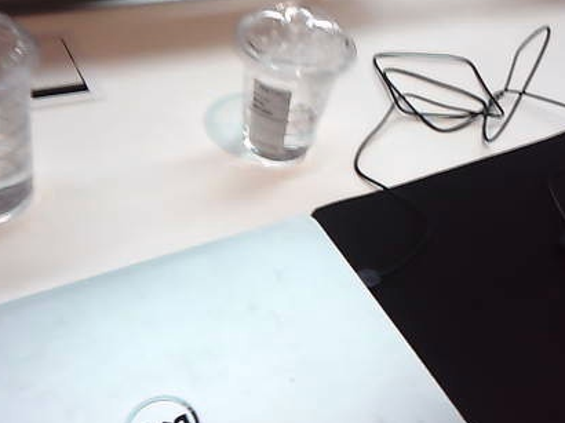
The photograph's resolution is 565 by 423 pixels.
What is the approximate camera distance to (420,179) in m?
0.551

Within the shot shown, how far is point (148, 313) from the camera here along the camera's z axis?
15.43 inches

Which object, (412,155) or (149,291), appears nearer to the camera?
(149,291)

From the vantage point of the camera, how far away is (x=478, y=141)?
0.613 meters

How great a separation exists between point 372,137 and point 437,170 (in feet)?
0.224

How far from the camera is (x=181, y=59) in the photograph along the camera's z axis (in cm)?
63.3

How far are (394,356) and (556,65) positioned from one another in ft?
1.674

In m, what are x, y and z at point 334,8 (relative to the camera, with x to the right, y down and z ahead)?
(0.063, -0.248, 0.766)

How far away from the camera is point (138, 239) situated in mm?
458

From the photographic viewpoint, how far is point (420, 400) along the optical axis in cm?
37.8

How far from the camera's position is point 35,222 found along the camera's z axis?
45.4cm

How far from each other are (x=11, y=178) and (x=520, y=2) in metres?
0.722

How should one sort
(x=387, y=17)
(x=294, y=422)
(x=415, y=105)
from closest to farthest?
(x=294, y=422) < (x=415, y=105) < (x=387, y=17)

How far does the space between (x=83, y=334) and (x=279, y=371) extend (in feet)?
0.390

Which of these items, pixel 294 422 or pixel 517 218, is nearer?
pixel 294 422

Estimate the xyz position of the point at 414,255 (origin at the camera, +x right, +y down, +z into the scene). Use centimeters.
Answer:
(10.2, 3.4, 48.4)

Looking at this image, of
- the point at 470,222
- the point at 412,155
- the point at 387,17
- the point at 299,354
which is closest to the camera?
the point at 299,354

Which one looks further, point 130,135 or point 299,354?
point 130,135

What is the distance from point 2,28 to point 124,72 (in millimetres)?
212

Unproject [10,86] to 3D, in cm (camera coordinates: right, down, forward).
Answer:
(-16.1, -7.4, 37.3)

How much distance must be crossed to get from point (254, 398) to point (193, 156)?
23.9cm

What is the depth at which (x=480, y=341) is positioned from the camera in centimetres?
43.5

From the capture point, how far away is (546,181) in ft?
1.894
